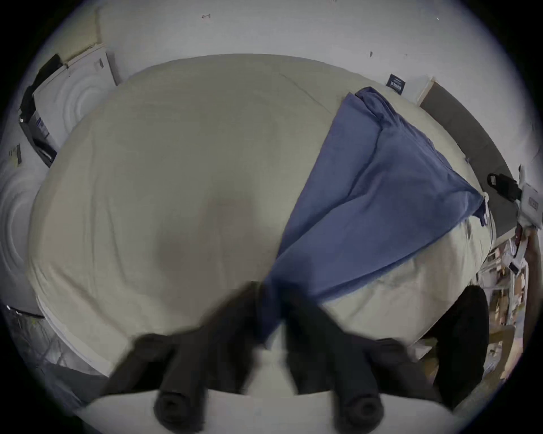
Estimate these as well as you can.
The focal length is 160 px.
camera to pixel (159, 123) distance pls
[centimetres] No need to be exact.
Around 19 centimetres.
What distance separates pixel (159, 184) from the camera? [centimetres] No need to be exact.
I'd say 15 centimetres.
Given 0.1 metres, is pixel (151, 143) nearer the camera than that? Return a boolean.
False
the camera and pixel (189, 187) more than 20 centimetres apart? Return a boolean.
False
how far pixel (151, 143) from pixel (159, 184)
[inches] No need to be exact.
Straight line: 3 inches.
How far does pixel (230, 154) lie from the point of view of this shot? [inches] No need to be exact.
Estimated at 7 inches.
